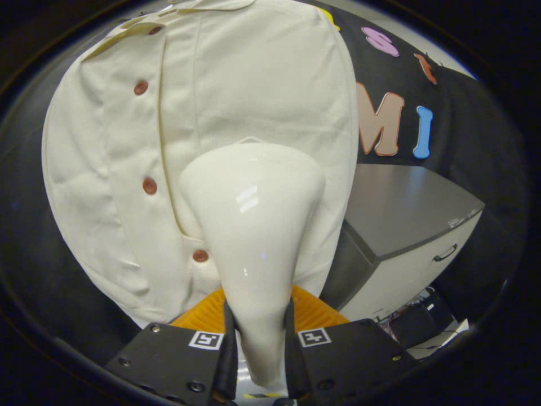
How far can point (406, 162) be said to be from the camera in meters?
0.637

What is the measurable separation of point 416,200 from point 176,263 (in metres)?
0.393

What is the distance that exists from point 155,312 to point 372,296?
0.356 metres

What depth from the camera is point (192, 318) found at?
0.260 ft

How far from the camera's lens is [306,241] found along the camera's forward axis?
6.65 inches

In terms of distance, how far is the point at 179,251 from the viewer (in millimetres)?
155

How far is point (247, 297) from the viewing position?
0.318ft

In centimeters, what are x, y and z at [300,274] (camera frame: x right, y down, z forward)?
(3.4, 8.9, 18.5)

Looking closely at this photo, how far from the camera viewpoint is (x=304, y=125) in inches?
5.08

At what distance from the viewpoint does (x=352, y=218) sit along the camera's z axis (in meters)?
0.214

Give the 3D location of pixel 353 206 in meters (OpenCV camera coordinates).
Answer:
(0.117, 0.004, 0.243)

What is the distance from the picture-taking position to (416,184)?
0.343 metres

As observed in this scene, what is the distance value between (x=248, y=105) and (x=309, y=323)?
166mm

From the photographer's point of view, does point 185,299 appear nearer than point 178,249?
No

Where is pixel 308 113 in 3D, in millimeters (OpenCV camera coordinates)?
(30, -80, 125)

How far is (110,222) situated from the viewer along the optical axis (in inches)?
5.34

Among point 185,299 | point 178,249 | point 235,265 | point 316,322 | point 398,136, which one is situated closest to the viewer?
point 316,322

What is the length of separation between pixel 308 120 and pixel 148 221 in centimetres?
16.8

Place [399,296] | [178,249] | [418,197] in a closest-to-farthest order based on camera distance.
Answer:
1. [178,249]
2. [418,197]
3. [399,296]

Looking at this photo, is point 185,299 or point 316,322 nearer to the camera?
point 316,322

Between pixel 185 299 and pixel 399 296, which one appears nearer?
pixel 185 299

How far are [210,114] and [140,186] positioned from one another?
0.090 m

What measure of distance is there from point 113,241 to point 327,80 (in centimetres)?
27.6
